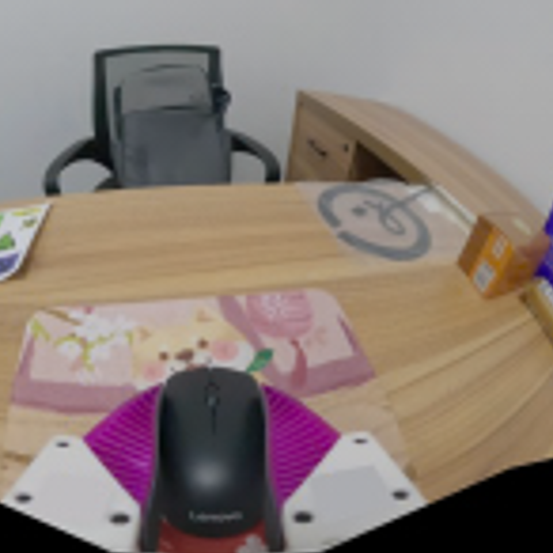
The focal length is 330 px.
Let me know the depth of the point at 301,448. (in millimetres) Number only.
101
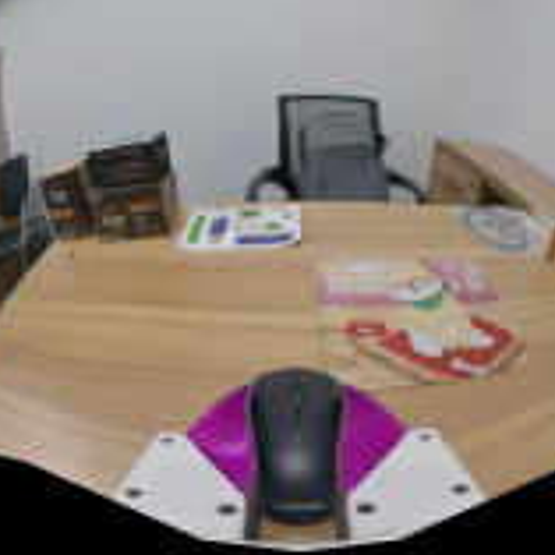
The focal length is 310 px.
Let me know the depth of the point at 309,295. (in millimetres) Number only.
386
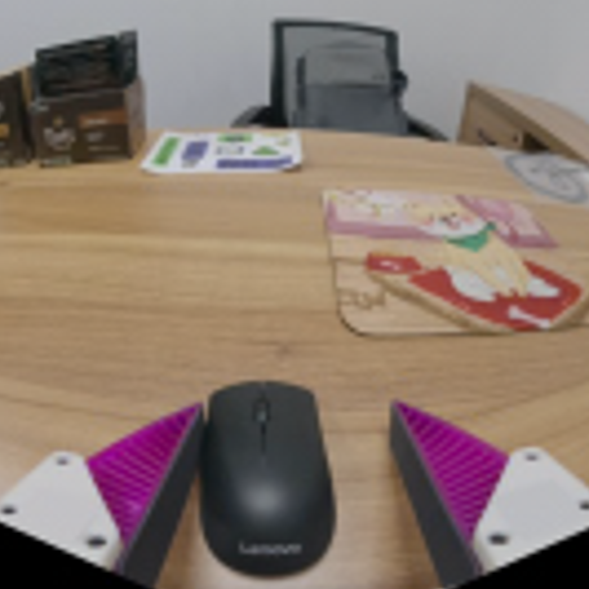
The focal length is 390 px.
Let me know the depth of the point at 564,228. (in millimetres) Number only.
390
